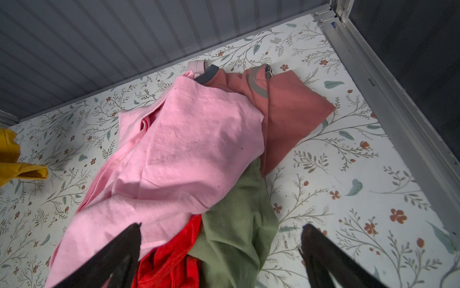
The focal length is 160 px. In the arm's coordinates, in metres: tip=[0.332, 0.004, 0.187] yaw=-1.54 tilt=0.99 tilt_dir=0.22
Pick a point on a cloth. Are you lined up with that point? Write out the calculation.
Cloth: at (232, 245)
Spot straight below the gripper: (245, 233)
Offset right in the image ≈ -0.015 m
Offset up in the image ≈ -0.011 m
Image right, in the arm's axes = (cos(yaw), sin(yaw)) = (cos(-1.54), sin(-1.54)) = (0.031, -1.000)
Image up, in the arm's axes = (-sin(yaw), cos(yaw)) = (1.000, 0.031)
Move = offset right * image right + offset up * image up = -0.015 * (0.031, -1.000) + (-0.011) * (1.000, 0.031) = (-0.011, 0.015) m
New position = tip + move = (0.332, 0.004) + (-0.011, 0.015) = (0.321, 0.019) m
Length of the move = sqrt((-0.011)^2 + 0.015^2) = 0.019 m
Lined up (within 0.02 m)? 0.019 < 0.02, so yes
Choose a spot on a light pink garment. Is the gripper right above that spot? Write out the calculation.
Light pink garment: at (192, 139)
Spot straight below the gripper: (245, 233)
Offset right in the image ≈ -0.055 m
Offset up in the image ≈ 0.101 m
Image right, in the arm's axes = (cos(yaw), sin(yaw)) = (cos(-1.54), sin(-1.54)) = (0.031, -1.000)
Image up, in the arm's axes = (-sin(yaw), cos(yaw)) = (1.000, 0.031)
Move = offset right * image right + offset up * image up = -0.055 * (0.031, -1.000) + 0.101 * (1.000, 0.031) = (0.099, 0.058) m
New position = tip + move = (0.332, 0.004) + (0.099, 0.058) = (0.431, 0.062) m
Length of the move = sqrt(0.099^2 + 0.058^2) = 0.115 m
Lined up (within 0.02 m)? 0.115 >= 0.02, so no
